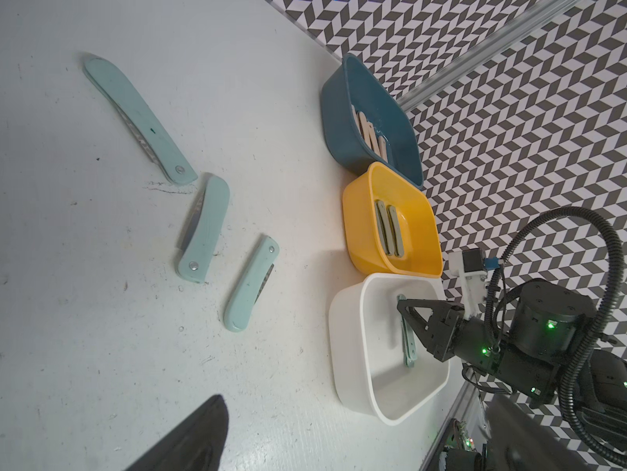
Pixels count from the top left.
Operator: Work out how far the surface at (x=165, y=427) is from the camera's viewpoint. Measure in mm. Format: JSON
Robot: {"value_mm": 200}
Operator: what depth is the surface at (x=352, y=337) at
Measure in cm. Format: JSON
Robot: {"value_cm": 29.6}
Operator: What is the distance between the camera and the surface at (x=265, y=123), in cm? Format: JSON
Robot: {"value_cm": 36.6}
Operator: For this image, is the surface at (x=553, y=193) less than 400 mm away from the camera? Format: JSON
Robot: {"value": false}
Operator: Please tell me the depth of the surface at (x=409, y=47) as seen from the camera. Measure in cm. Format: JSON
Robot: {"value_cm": 59.6}
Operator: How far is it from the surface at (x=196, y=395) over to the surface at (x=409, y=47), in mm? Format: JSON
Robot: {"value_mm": 713}
